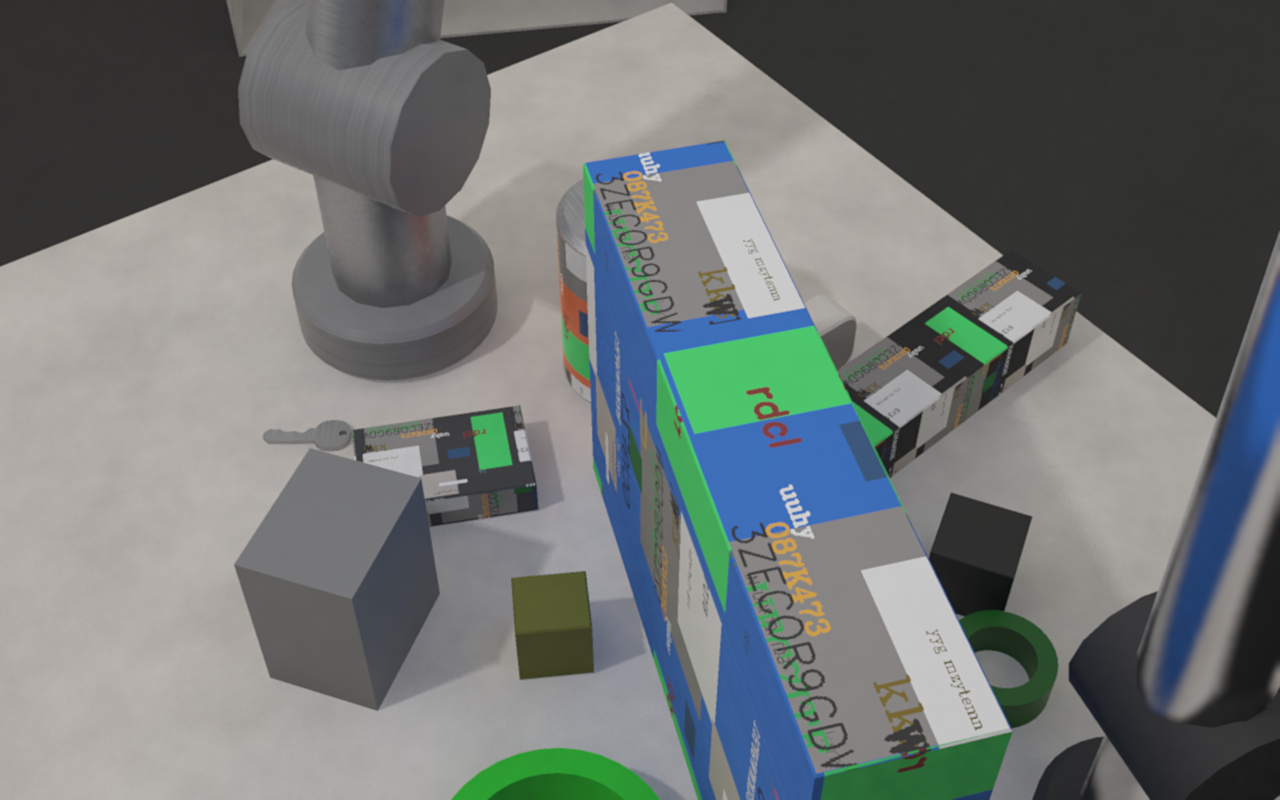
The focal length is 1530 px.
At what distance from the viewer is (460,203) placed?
909 mm

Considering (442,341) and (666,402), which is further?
(442,341)

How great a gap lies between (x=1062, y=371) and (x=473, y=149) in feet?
1.087

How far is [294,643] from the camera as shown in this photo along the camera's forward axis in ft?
2.140

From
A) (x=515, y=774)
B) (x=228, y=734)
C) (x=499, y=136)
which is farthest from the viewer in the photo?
(x=499, y=136)

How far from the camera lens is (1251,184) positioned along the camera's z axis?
7.594 ft

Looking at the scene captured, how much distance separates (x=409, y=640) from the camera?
0.689 meters

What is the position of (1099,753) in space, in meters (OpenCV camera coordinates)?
(0.174, 0.134, 0.577)

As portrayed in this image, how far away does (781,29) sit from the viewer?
8.531 ft

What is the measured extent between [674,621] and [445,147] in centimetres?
26.4

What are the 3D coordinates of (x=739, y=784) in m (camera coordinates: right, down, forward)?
(0.036, 0.137, 0.545)

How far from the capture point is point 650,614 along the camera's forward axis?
0.673 metres

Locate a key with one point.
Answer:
(317, 436)

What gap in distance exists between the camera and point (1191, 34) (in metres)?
2.590

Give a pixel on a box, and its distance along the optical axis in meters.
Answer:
(459,462), 0.743 meters

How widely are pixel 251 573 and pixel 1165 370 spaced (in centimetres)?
166.7

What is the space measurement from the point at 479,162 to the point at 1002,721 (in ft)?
1.912

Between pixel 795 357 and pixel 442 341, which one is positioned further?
pixel 442 341

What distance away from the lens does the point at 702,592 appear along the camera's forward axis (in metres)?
0.546
